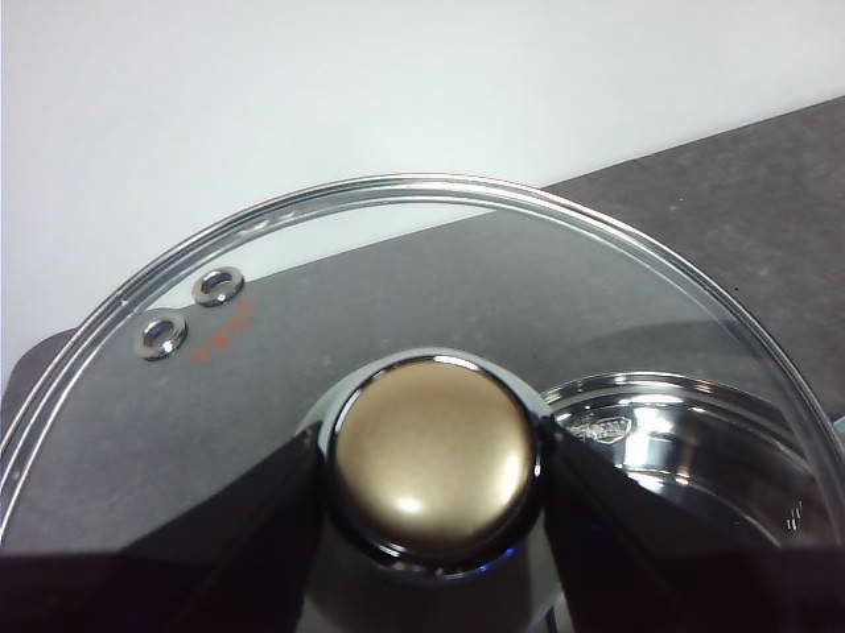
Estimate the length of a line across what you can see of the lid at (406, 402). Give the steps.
True size ≈ 21.1 cm
Opposite edges: (25, 402), (815, 402)
Size in the image = 815 − 25 = 790 px
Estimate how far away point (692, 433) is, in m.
0.375
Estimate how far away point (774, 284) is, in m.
0.643
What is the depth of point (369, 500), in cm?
10.4
